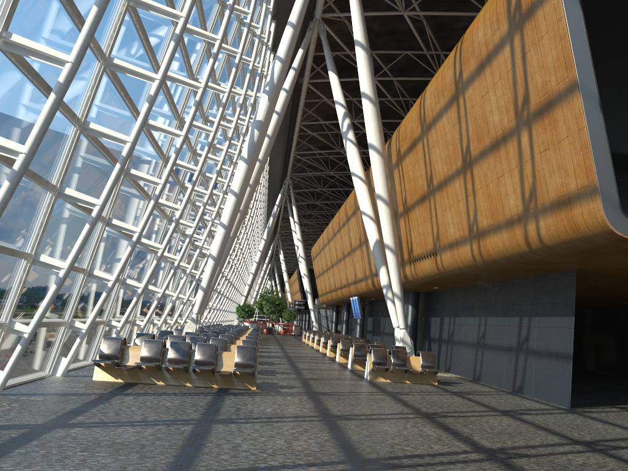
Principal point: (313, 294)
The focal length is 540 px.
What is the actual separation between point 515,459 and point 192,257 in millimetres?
19201

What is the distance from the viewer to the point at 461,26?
94.5 ft

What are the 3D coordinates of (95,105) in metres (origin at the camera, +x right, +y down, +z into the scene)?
(-3.64, -3.14, 8.99)

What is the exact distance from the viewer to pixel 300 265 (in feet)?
178

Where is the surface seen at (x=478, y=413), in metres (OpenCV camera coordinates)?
(3.06, 2.21, 10.06)

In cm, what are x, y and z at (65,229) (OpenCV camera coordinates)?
(-436, -113, 950)

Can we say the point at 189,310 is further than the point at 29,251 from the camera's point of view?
Yes

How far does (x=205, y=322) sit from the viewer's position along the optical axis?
35216 millimetres

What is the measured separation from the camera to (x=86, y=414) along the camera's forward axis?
7313 millimetres

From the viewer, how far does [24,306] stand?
8888 mm

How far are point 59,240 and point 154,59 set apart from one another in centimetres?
419

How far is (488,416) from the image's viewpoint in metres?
9.70

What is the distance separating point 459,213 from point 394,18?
18.9 meters

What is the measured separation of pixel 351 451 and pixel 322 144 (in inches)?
1738

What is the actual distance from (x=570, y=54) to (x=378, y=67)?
1070 inches

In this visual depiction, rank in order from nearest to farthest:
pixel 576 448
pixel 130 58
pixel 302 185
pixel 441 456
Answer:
pixel 441 456, pixel 576 448, pixel 130 58, pixel 302 185

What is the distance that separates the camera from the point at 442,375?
59.5 ft

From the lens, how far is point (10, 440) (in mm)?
5694

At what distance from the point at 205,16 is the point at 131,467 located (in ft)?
39.7

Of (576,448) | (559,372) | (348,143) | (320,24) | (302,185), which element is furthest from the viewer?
(302,185)

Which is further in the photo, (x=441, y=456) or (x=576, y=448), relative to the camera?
(x=576, y=448)

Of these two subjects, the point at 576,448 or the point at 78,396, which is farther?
the point at 78,396

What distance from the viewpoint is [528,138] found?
972 centimetres
